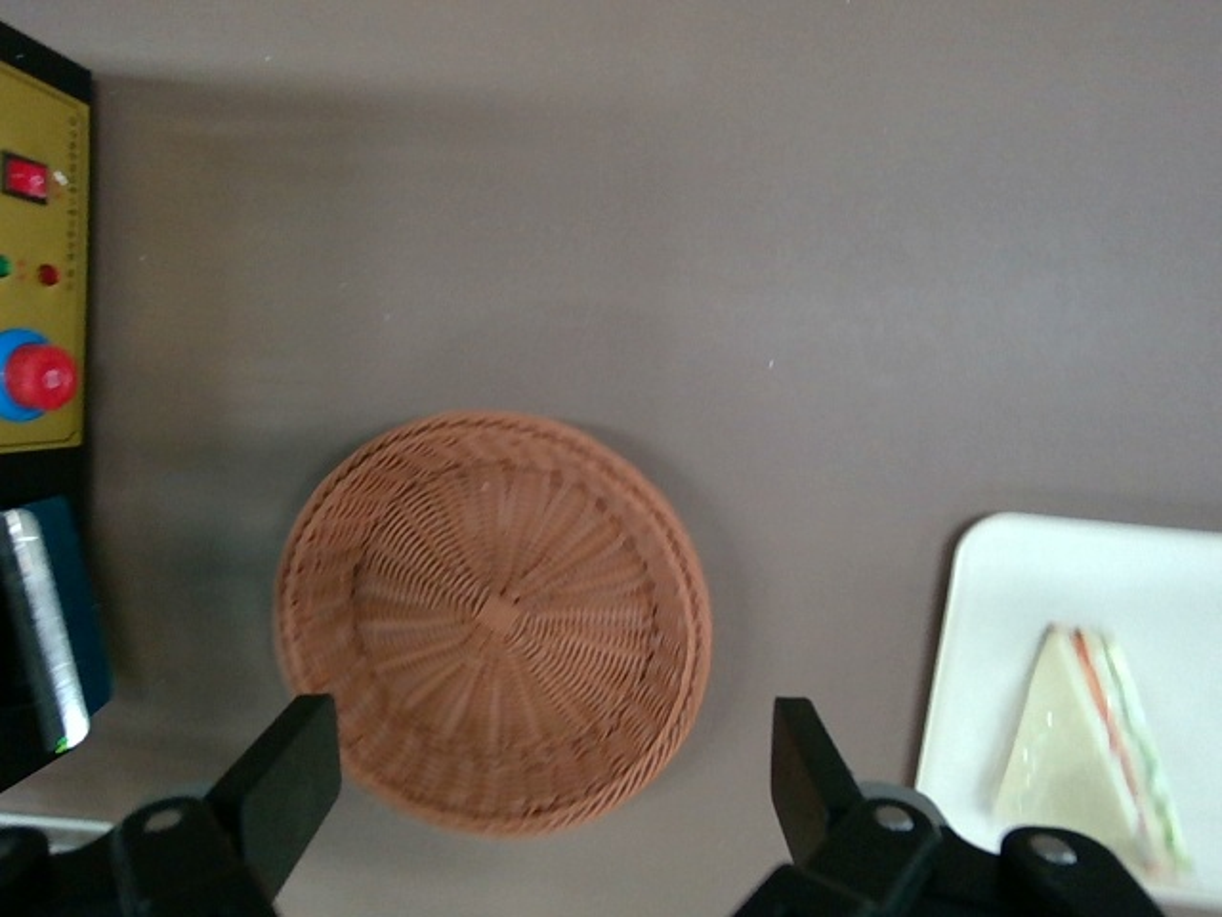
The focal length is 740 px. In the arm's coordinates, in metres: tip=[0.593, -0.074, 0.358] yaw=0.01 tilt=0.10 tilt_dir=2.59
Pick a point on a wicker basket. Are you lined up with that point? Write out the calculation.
Wicker basket: pixel (493, 597)
Spot straight below the gripper: (635, 496)
Error right in the image ≈ -0.104 m
Error up in the image ≈ -0.078 m
Image right, in the arm's axes = (cos(yaw), sin(yaw)) = (cos(0.01), sin(0.01)) = (1.000, 0.010)
Image up, in the arm's axes = (-sin(yaw), cos(yaw)) = (-0.010, 1.000)
Move = error right × image right + error up × image up = -0.104 × (1.000, 0.010) + (-0.078) × (-0.010, 1.000) = (-0.103, -0.079) m
Target = tip + move = (0.593, -0.074) + (-0.103, -0.079) = (0.490, -0.153) m
Distance to move = √((-0.103)² + (-0.079)²) = 0.130 m
Lined up (within 0.02 m)? 0.130 ≥ 0.02, so no
